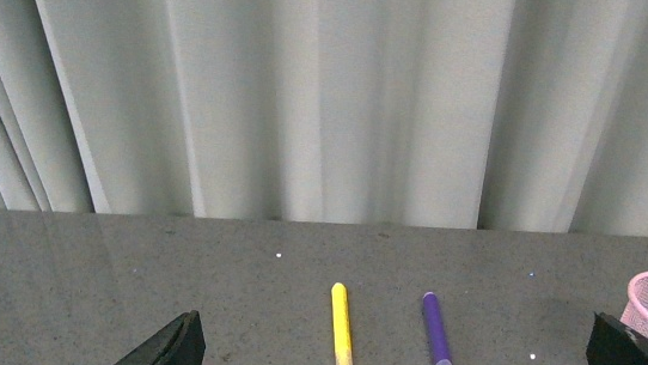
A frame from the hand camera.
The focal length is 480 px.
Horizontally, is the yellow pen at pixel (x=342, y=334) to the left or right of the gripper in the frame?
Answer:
left
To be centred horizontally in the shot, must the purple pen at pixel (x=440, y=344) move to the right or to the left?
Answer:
left
